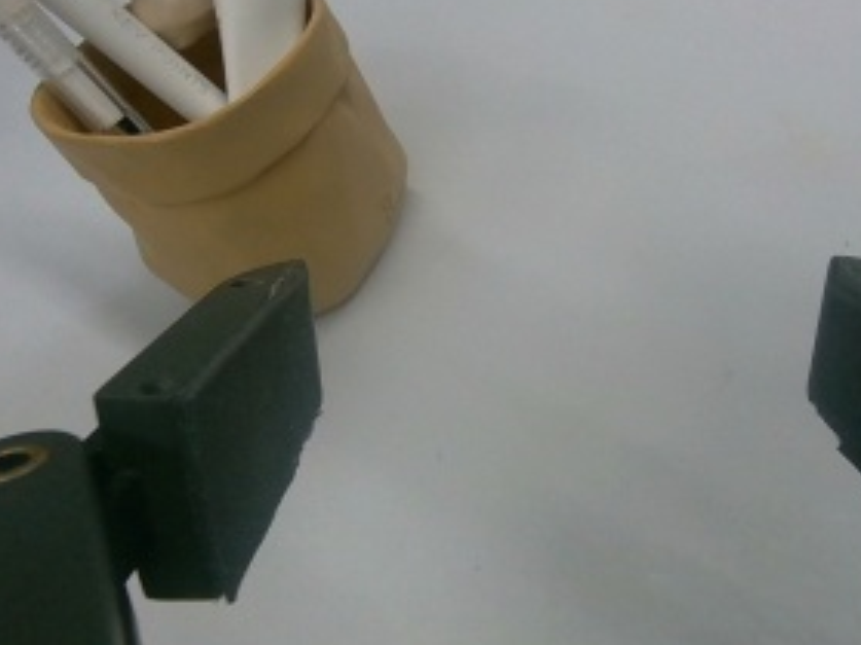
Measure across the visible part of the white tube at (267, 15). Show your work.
Actual span ≈ 2.1 cm
Edges: (217, 15), (303, 15)
Apparent span = 303 - 217 = 86 px
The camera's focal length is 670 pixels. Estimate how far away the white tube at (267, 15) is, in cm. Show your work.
Depth = focal length × actual span / apparent span = 670 × 2.1 / 86 = 16.4 cm
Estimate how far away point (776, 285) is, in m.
0.197
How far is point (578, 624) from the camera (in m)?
0.149
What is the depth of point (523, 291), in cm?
20.7
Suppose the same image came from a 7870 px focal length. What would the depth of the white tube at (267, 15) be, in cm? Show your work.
Depth = focal length × actual span / apparent span = 7870 × 2.1 / 86 = 192.2 cm
